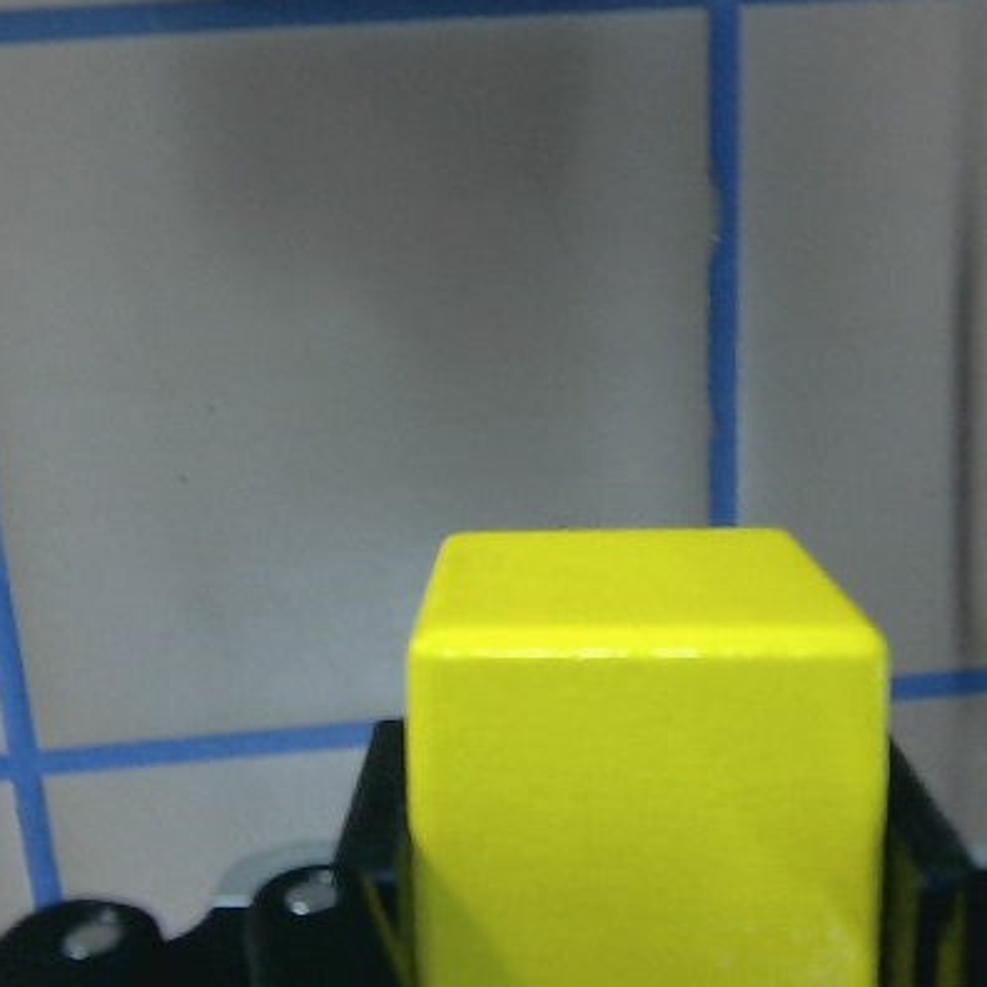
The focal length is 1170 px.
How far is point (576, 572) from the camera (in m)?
0.14
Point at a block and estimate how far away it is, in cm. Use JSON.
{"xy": [649, 706], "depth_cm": 12.2}
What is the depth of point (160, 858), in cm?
41.8
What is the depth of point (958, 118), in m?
0.38
